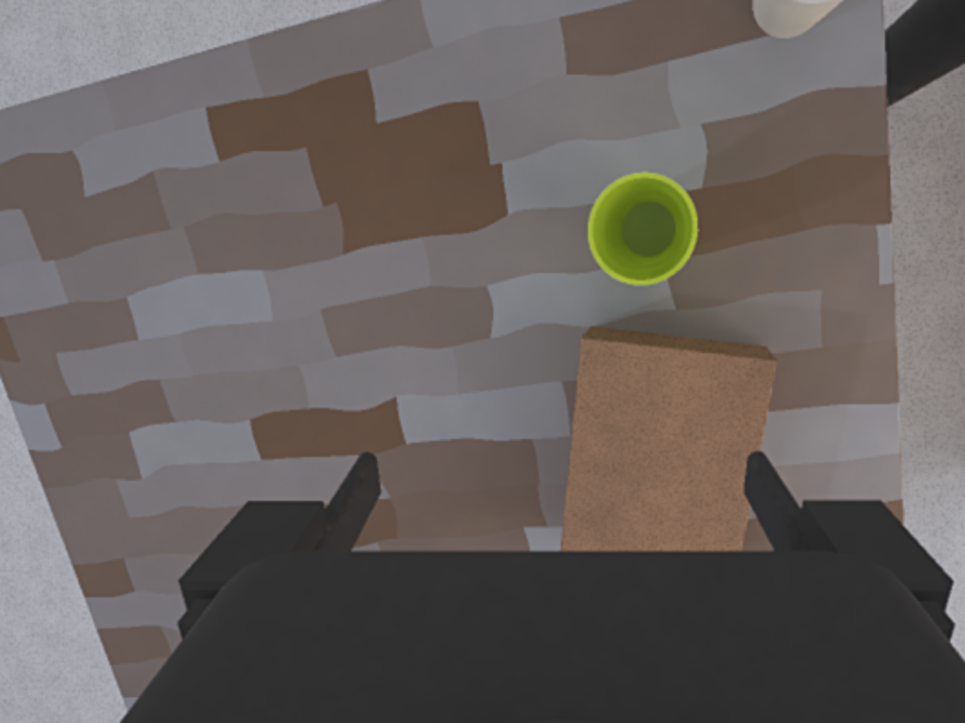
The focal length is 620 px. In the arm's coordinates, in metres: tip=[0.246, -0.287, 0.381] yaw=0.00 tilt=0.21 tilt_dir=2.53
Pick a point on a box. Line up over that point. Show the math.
Box: at (663, 441)
Going straight down, the gripper lands at: (640, 303)
Gap right in the image ≈ 0.022 m
Gap up in the image ≈ -0.095 m
Image right, in the arm's axes = (cos(yaw), sin(yaw)) = (cos(0.00), sin(0.00)) = (1.000, 0.000)
Image up, in the arm's axes = (-sin(yaw), cos(yaw)) = (0.000, 1.000)
Move = gap right · image right + gap up · image up = 0.022 · (1.000, 0.000) + (-0.095) · (0.000, 1.000) = (0.022, -0.095) m
Goal = tip + move = (0.246, -0.287) + (0.022, -0.095) = (0.268, -0.382) m
Length of the move = √(0.022² + (-0.095)²) = 0.098 m
Lined up to begin with (within 0.02 m)? 0.098 ≥ 0.02, so no
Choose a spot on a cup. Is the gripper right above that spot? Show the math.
Cup: at (643, 228)
Going straight down, the gripper lands at: (640, 303)
Gap right in the image ≈ 0.001 m
Gap up in the image ≈ 0.057 m
Image right, in the arm's axes = (cos(yaw), sin(yaw)) = (cos(0.00), sin(0.00)) = (1.000, 0.000)
Image up, in the arm's axes = (-sin(yaw), cos(yaw)) = (0.000, 1.000)
Move = gap right · image right + gap up · image up = 0.001 · (1.000, 0.000) + 0.057 · (0.000, 1.000) = (0.001, 0.057) m
Goal = tip + move = (0.246, -0.287) + (0.001, 0.057) = (0.247, -0.230) m
Length of the move = √(0.001² + 0.057²) = 0.057 m
Lined up (within 0.02 m)? 0.057 ≥ 0.02, so no
